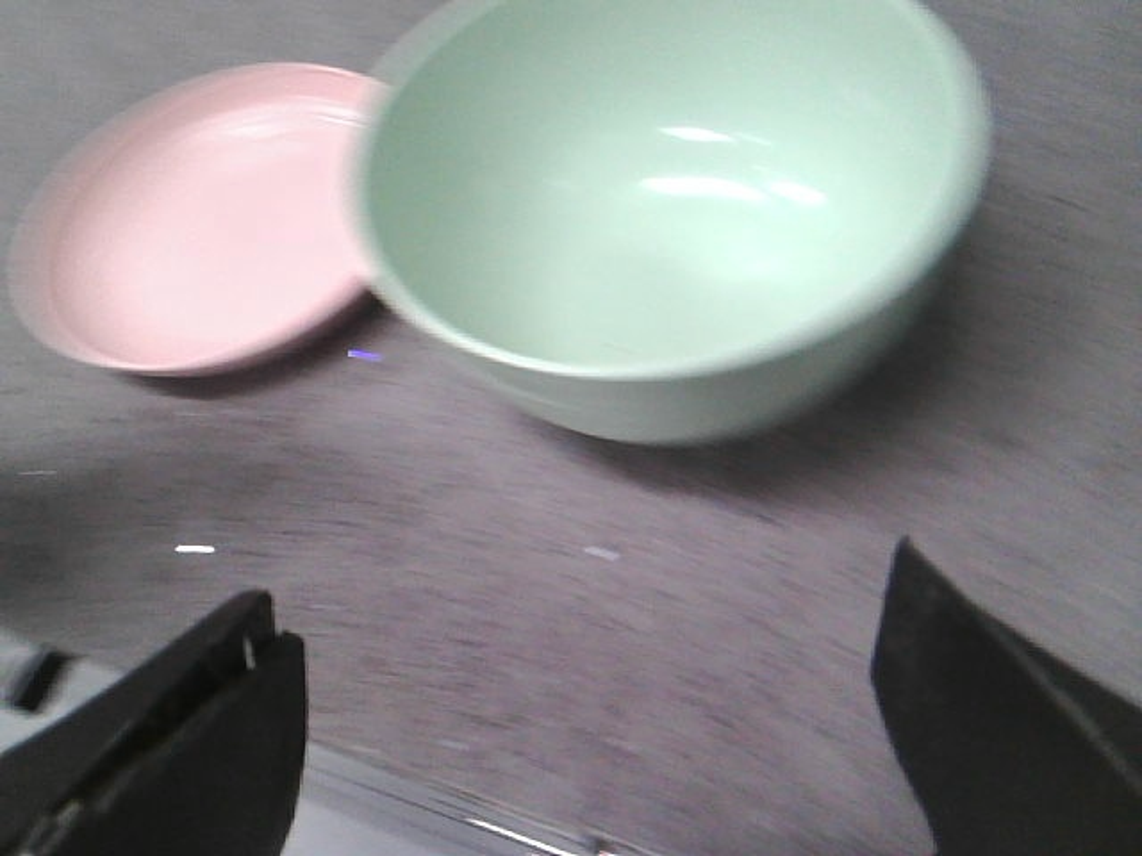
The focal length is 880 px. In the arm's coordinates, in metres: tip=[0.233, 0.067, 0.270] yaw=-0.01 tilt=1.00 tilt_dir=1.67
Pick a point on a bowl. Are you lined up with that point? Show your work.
Bowl: pixel (664, 214)
Where the gripper would land if lowered straight down: below the image
Error right in the image ≈ 0.013 m
Error up in the image ≈ 0.237 m
Image right, in the arm's axes = (cos(yaw), sin(yaw)) = (cos(-0.01), sin(-0.01)) = (1.000, -0.010)
Image up, in the arm's axes = (-sin(yaw), cos(yaw)) = (0.010, 1.000)
Move = error right × image right + error up × image up = 0.013 × (1.000, -0.010) + 0.237 × (0.010, 1.000) = (0.015, 0.237) m
New position = tip + move = (0.233, 0.067) + (0.015, 0.237) = (0.248, 0.304) m
Length of the move = √(0.015² + 0.237²) = 0.237 m
Lined up (within 0.02 m)? 0.237 ≥ 0.02, so no
